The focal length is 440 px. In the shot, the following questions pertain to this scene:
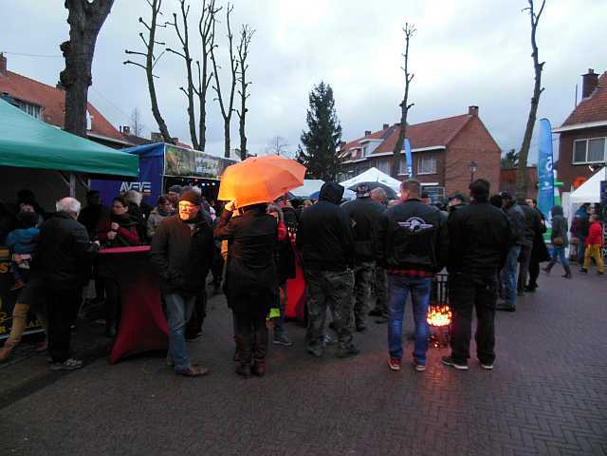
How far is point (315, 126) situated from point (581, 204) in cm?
2493

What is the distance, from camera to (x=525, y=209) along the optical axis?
818 centimetres

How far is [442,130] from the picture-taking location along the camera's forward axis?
3956 centimetres

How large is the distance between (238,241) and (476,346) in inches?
118

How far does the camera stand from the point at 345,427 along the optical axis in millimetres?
3447

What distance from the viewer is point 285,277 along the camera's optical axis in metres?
5.34

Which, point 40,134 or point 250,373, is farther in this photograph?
point 40,134

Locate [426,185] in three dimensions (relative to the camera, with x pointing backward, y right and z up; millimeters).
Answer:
(-38281, 10755, 3696)

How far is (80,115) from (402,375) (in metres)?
7.09

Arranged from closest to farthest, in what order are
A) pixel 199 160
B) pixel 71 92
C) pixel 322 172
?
pixel 71 92 < pixel 199 160 < pixel 322 172

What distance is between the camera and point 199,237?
170 inches

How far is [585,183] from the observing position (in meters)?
15.0

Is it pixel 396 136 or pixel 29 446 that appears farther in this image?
pixel 396 136

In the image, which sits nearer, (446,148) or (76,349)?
(76,349)

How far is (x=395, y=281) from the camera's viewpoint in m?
4.57

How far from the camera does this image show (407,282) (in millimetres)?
4508

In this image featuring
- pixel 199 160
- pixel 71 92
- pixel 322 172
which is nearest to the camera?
pixel 71 92

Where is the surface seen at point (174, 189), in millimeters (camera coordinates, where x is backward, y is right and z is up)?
(-7410, -2194, 651)

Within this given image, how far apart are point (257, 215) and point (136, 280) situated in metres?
1.58

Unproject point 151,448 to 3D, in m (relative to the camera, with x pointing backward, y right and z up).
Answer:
(-3.12, -1.09, -1.57)

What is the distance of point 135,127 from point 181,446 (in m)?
51.2

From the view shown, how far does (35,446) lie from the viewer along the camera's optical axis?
314cm

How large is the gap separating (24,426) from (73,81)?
627cm
